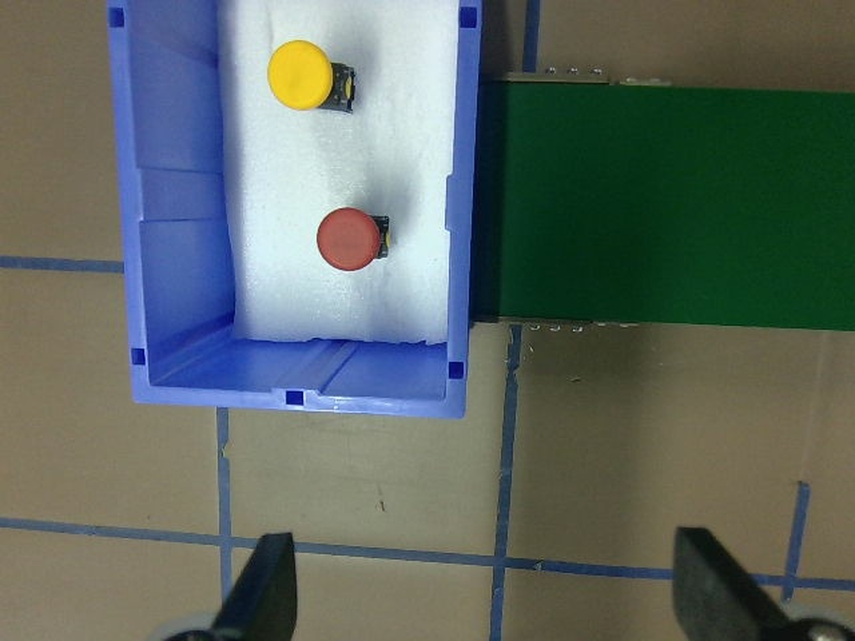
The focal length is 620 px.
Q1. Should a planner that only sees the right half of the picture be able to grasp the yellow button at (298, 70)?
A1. no

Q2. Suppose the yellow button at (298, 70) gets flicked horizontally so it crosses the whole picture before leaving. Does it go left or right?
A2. right

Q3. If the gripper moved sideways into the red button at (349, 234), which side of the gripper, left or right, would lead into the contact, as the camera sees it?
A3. left

